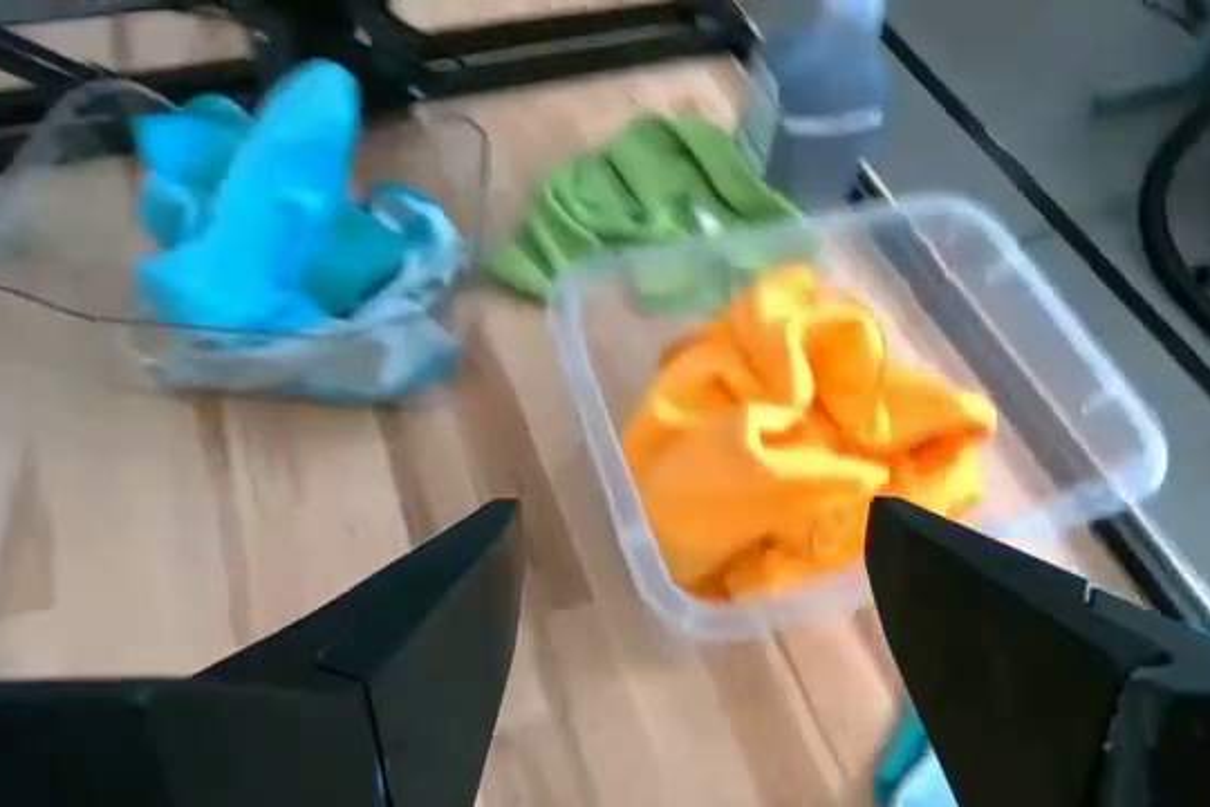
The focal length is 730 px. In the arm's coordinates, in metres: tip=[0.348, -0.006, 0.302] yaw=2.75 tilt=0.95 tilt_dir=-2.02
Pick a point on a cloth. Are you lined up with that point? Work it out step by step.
Cloth: pixel (789, 427)
Where the gripper would land if lowered vertically: (616, 776)
Gap right in the picture ≈ 0.077 m
Gap up in the picture ≈ 0.139 m
Picture right, in the arm's axes = (cos(yaw), sin(yaw)) = (cos(2.75), sin(2.75)) = (-0.924, 0.382)
Picture up, in the arm's axes = (-sin(yaw), cos(yaw)) = (-0.382, -0.924)
Move = gap right · picture right + gap up · picture up = 0.077 · (-0.924, 0.382) + 0.139 · (-0.382, -0.924) = (-0.124, -0.099) m
New position = tip + move = (0.348, -0.006) + (-0.124, -0.099) = (0.224, -0.105) m
Length of the move = √((-0.124)² + (-0.099)²) = 0.159 m
Lined up (within 0.02 m)? 0.159 ≥ 0.02, so no
